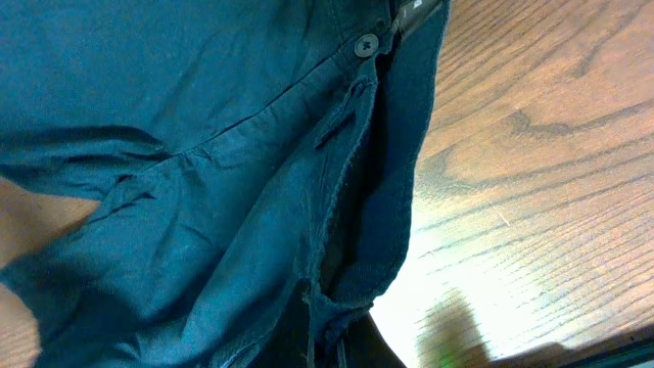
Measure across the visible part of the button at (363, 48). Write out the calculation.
True span ≈ 2.0 cm
Endpoints: (357, 55), (375, 36)
Span in the image = √((375 − 357)² + (55 − 36)²) = 26 px
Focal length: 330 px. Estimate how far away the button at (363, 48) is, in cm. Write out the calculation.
Distance from the camera = focal length × true span / span in the image = 330 × 2.0 / 26 = 25.4 cm
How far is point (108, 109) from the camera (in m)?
0.31
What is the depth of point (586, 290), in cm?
26.3
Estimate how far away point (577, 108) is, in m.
0.24
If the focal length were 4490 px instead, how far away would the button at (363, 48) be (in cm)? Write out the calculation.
Distance from the camera = focal length × true span / span in the image = 4490 × 2.0 / 26 = 345.4 cm
